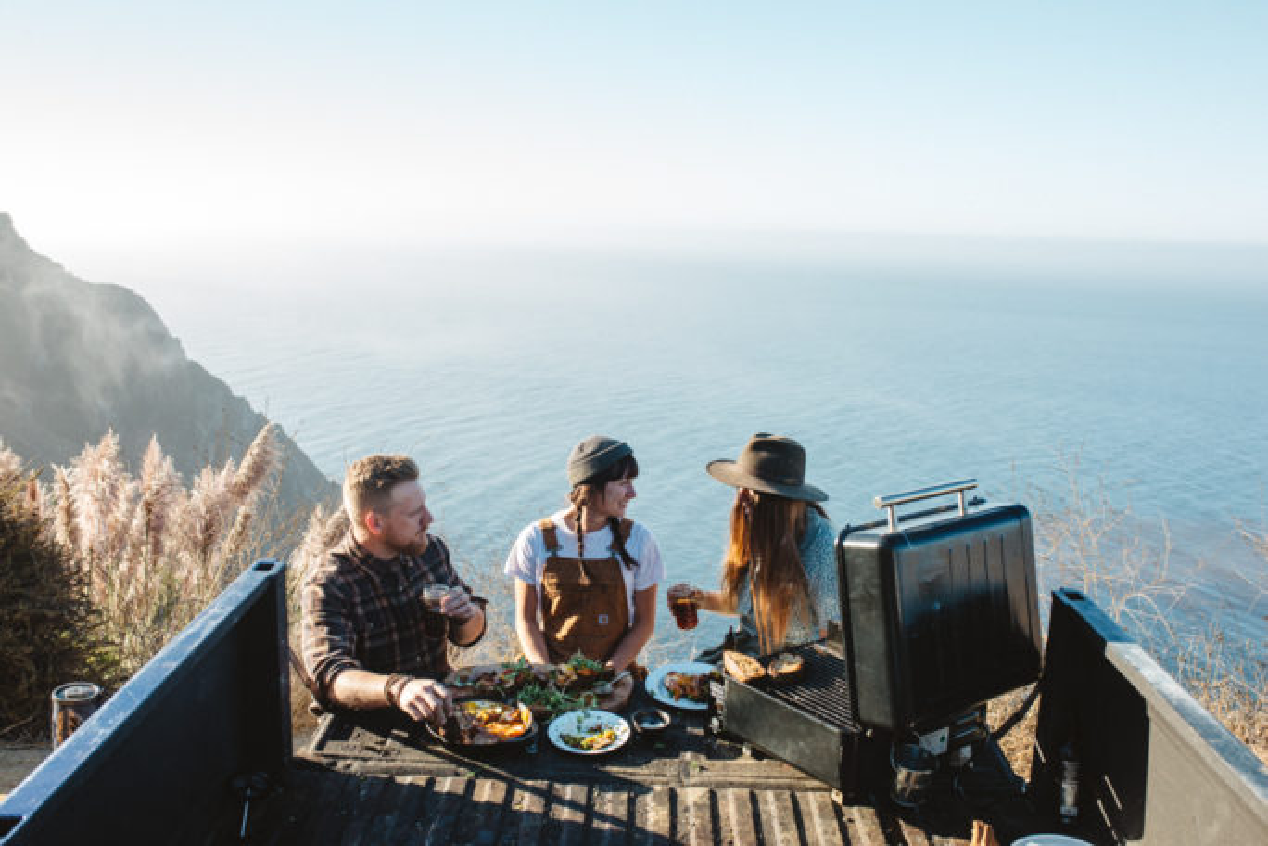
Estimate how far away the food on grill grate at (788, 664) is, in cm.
275.3
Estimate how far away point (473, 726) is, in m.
2.861
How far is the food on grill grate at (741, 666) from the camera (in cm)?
274.4
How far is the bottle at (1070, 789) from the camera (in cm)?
248.4
